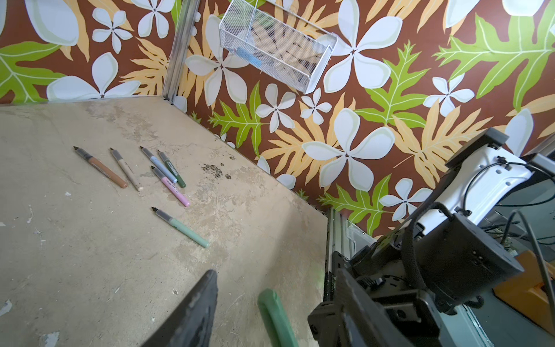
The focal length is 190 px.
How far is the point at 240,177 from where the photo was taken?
1.859 ft

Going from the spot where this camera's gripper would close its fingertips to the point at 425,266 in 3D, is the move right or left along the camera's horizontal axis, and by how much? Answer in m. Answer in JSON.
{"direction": "right", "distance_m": 0.145}

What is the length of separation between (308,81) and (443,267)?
1.320 ft

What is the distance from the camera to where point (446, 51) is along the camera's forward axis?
47.4 cm

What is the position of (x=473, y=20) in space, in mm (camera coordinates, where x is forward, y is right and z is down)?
(442, 448, -321)

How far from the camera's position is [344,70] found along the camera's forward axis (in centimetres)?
55.4

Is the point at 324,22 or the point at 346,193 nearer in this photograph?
the point at 324,22

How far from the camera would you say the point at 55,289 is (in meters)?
0.23

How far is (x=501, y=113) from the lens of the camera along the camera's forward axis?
48.3cm

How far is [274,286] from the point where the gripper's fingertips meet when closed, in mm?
318

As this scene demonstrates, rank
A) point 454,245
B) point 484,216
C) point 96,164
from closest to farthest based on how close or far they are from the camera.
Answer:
point 454,245 < point 484,216 < point 96,164

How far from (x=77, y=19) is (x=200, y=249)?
1.706 feet

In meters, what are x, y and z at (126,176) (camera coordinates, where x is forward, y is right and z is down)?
(0.382, -0.294, 0.010)

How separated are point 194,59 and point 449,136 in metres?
0.82

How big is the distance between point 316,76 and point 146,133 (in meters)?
0.47

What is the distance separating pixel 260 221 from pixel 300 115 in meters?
0.34

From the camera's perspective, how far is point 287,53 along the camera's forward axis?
58.3cm

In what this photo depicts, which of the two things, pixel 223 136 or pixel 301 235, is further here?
pixel 223 136

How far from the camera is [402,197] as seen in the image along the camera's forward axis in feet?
2.05

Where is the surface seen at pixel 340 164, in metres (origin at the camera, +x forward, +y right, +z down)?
(0.651, 0.214, -0.021)

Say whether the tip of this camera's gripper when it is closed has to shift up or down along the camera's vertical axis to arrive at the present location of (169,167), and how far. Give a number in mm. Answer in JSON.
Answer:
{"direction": "up", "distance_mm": 60}

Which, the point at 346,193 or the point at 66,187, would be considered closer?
the point at 66,187

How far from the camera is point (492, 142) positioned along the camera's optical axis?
0.954ft

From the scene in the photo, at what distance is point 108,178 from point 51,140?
0.394 feet

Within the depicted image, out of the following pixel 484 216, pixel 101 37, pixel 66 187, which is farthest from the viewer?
pixel 101 37

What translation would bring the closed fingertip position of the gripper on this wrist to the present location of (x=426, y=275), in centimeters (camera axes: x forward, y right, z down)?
(9.2, 14.4, 4.2)

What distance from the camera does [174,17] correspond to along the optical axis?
599mm
